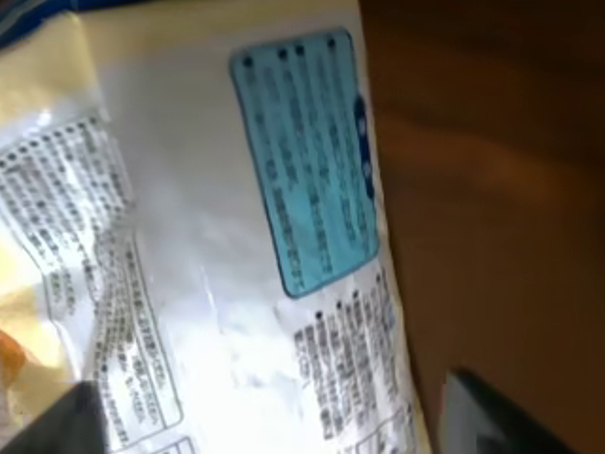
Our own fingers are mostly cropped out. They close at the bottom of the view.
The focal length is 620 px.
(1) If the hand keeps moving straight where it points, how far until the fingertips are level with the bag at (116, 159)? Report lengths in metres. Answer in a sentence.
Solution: Along where the gripper points, the separation between its tips and the bag at (116, 159) is 0.053 m.
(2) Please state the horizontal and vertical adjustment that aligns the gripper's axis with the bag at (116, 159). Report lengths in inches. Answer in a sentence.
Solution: To center the bag at (116, 159) on the tool axis, the gripper moves 1.2 in left and 1.0 in up.
